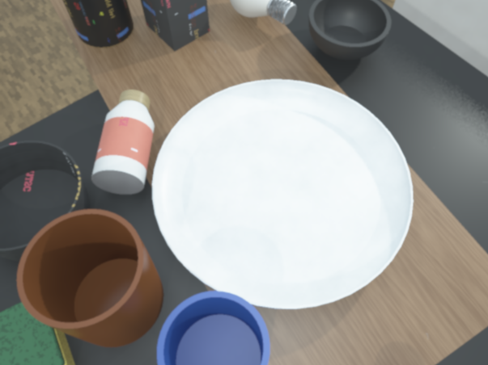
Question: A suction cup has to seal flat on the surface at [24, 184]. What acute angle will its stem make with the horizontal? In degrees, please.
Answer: 90

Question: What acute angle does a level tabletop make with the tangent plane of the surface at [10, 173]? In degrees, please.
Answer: 81

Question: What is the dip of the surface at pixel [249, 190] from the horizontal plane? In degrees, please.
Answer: 0

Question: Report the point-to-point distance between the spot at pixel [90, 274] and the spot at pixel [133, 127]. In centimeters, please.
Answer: 13.7

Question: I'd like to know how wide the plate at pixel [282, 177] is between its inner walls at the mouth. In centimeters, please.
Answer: 23.5

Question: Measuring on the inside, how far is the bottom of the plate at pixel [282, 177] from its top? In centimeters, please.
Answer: 1.9

